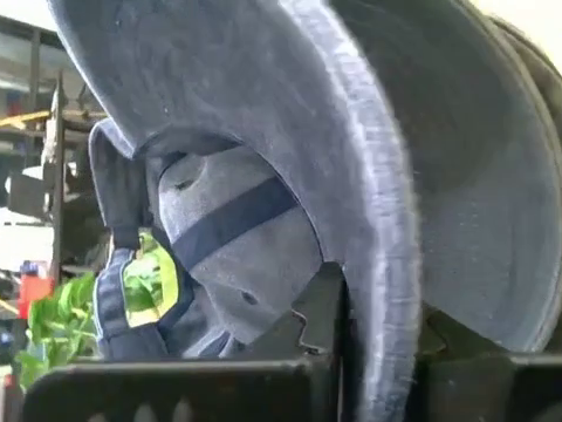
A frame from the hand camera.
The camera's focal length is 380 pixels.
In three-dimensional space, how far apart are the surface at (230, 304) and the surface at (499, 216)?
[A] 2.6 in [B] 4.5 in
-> B
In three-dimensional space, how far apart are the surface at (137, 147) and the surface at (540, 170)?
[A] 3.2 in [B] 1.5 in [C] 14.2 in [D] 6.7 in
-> D
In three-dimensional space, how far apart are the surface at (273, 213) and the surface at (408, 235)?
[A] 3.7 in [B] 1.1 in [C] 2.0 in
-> A
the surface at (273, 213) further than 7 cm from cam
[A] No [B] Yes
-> B
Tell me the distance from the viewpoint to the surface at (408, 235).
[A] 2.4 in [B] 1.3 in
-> A
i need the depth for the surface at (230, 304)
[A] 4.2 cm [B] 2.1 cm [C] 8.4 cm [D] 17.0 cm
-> D
